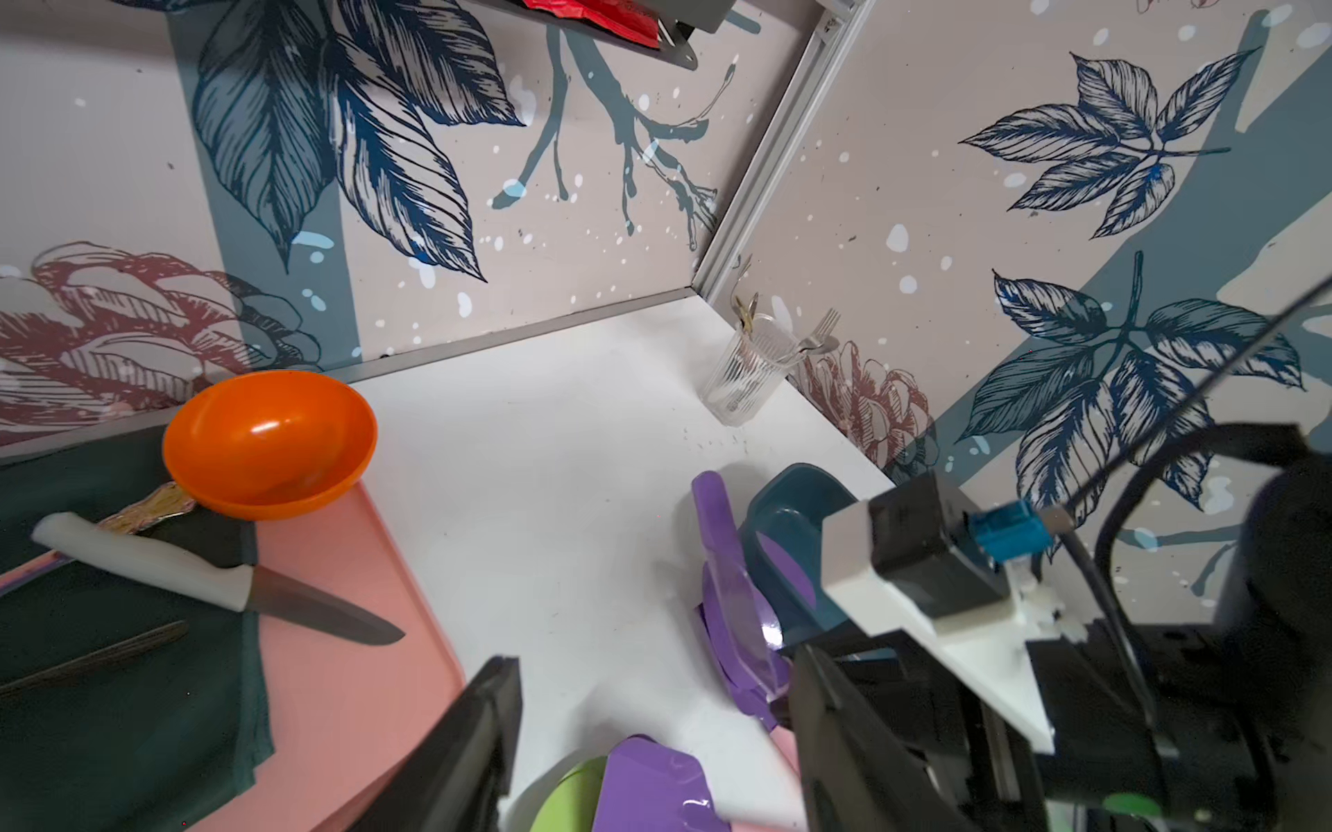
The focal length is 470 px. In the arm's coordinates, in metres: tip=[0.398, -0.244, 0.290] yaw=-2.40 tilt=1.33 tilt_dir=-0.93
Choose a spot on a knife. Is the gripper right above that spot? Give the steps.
Knife: at (216, 577)
Going straight down, the gripper lands: below the picture
Gap right in the picture ≈ -0.186 m
Gap up in the picture ≈ 0.111 m
Picture right, in the arm's axes = (cos(yaw), sin(yaw)) = (cos(-2.40), sin(-2.40)) = (-0.737, -0.675)
Picture up, in the arm's axes = (-sin(yaw), cos(yaw)) = (0.675, -0.737)
Move = gap right · picture right + gap up · picture up = -0.186 · (-0.737, -0.675) + 0.111 · (0.675, -0.737) = (0.212, 0.044) m
Goal = tip + move = (0.398, -0.244) + (0.212, 0.044) = (0.610, -0.200) m
Length of the move = √(0.212² + 0.044²) = 0.217 m
Lined up (within 0.02 m)? 0.217 ≥ 0.02, so no
